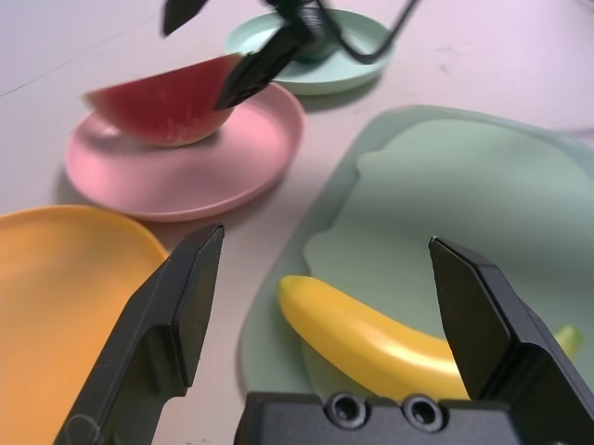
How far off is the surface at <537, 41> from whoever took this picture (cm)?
41.3
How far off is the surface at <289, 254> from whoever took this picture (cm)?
25.0
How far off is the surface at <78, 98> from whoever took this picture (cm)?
37.3
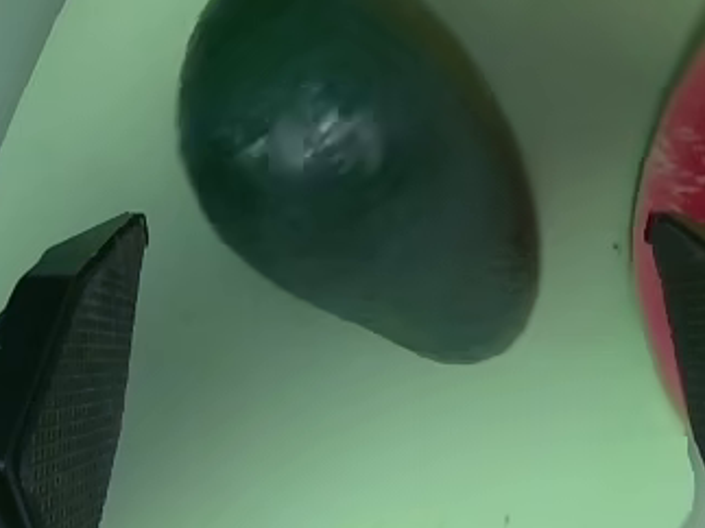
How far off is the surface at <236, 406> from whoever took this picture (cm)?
19.5
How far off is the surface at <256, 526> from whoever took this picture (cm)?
19.9
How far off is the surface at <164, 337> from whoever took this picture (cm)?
18.9
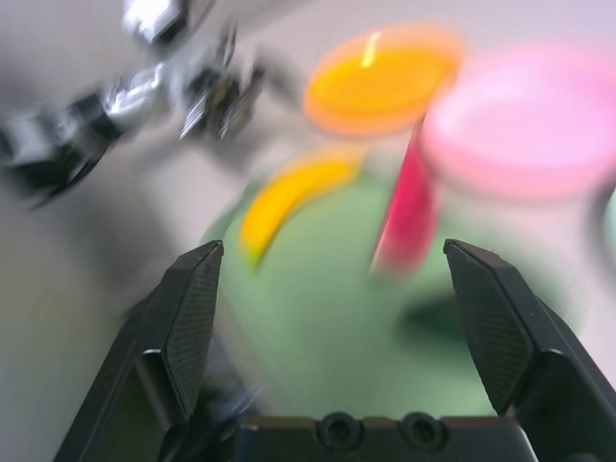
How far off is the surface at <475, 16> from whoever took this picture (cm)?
53.1
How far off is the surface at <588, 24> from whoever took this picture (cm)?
45.1
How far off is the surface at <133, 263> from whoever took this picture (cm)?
43.9
